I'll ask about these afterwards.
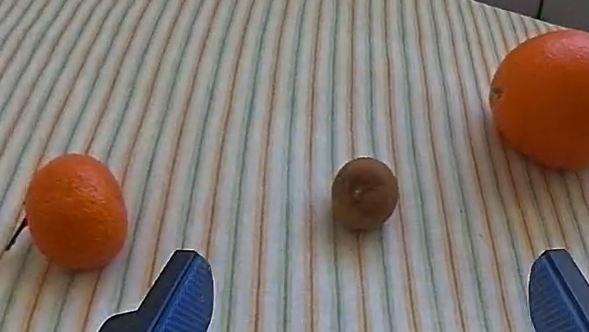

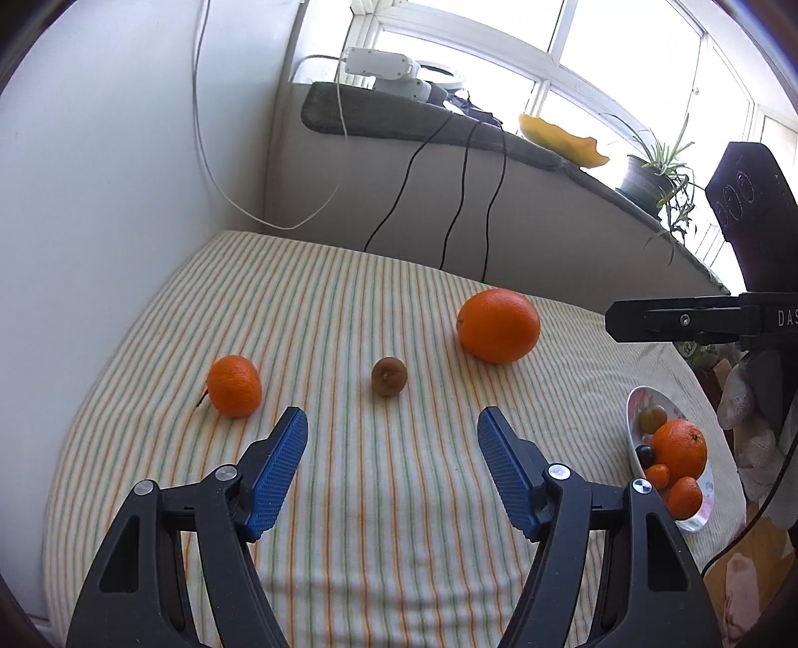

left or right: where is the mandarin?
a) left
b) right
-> a
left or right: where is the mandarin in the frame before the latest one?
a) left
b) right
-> a
